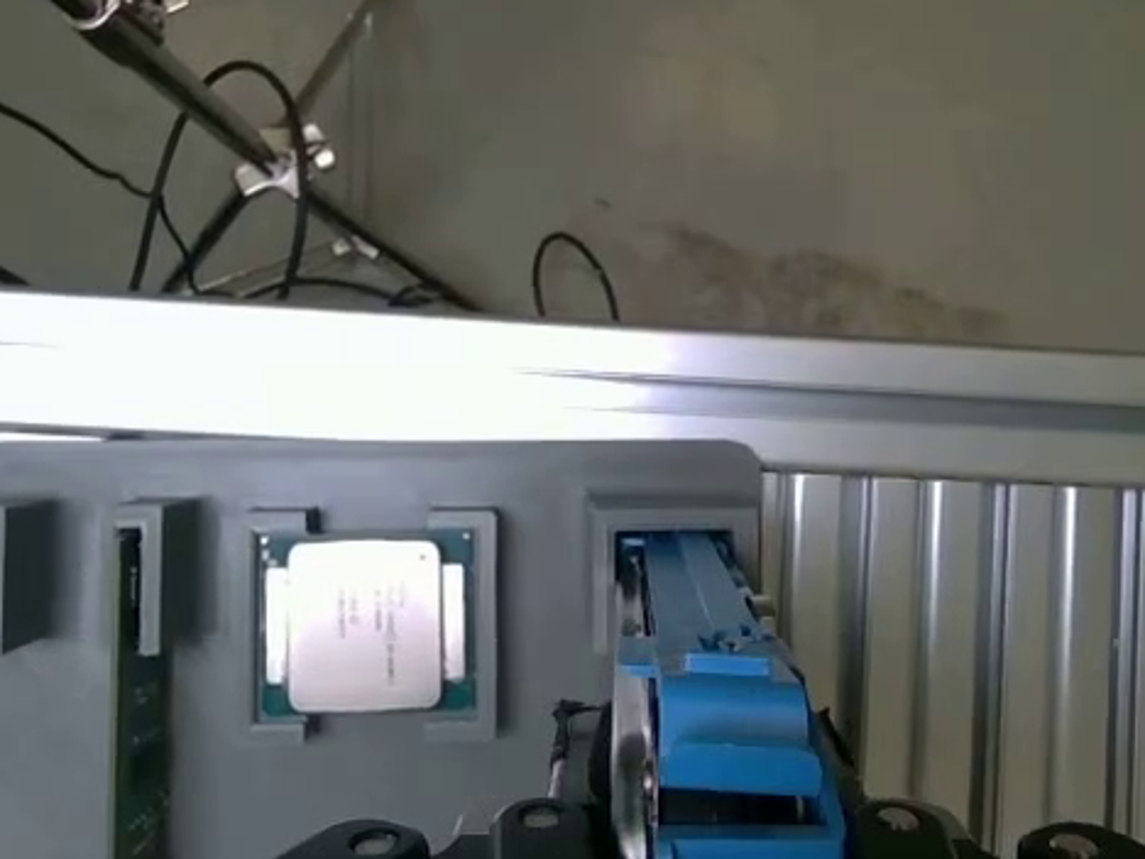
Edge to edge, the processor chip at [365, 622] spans 38 mm.
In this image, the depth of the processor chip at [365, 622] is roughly 236 mm.
